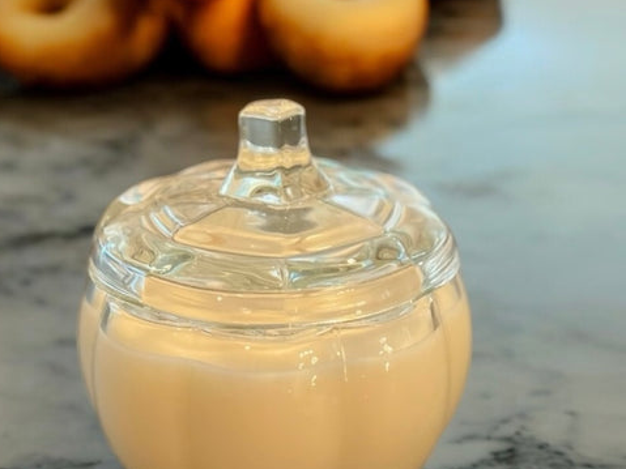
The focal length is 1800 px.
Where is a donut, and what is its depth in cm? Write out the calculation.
Position in the image: (226, 32)
Opposite edges: (186, 1), (269, 64)
Size in the image = √((269 − 186)² + (64 − 1)²) = 104 px
Physical size ≈ 4.9 cm
Distance = focal length × physical size / size in the image = 1800 × 4.9 / 104 = 84.8 cm
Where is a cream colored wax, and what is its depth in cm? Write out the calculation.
Position in the image: (276, 409)
Opposite edges: (101, 417), (456, 401)
Size in the image = √((456 − 101)² + (417 − 401)²) = 355 px
Physical size ≈ 8.7 cm
Distance = focal length × physical size / size in the image = 1800 × 8.7 / 355 = 44.1 cm
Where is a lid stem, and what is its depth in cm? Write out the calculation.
Position in the image: (273, 157)
Opposite edges: (271, 99), (276, 205)
Size in the image = √((276 − 271)² + (205 − 99)²) = 106 px
Physical size ≈ 2.7 cm
Distance = focal length × physical size / size in the image = 1800 × 2.7 / 106 = 45.8 cm
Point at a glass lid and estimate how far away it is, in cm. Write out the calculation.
Position in the image: (271, 235)
Opposite edges: (96, 241), (451, 235)
Size in the image = √((451 − 96)² + (241 − 235)²) = 355 px
Physical size ≈ 8.8 cm
Distance = focal length × physical size / size in the image = 1800 × 8.8 / 355 = 44.6 cm
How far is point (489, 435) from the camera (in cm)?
51.0
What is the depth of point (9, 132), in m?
0.809
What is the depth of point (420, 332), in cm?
44.2
